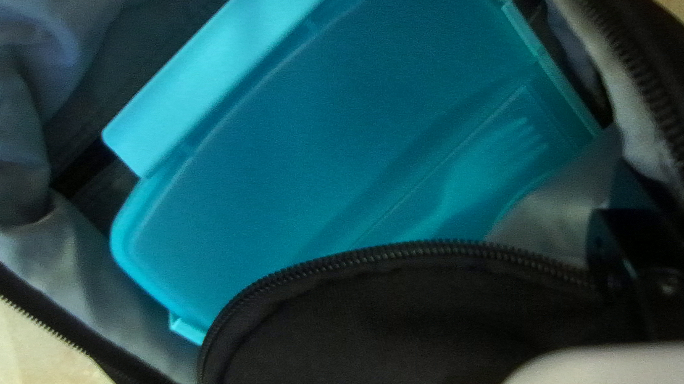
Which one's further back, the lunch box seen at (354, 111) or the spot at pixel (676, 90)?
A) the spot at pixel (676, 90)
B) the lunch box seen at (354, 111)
B

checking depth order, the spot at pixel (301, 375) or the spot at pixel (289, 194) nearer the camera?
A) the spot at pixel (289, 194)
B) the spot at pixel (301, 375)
B

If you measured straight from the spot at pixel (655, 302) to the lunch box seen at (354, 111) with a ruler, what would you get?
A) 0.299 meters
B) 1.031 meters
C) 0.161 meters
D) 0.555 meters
C

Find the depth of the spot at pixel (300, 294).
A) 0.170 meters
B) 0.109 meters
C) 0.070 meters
A

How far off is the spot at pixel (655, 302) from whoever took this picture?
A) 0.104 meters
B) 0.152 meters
A

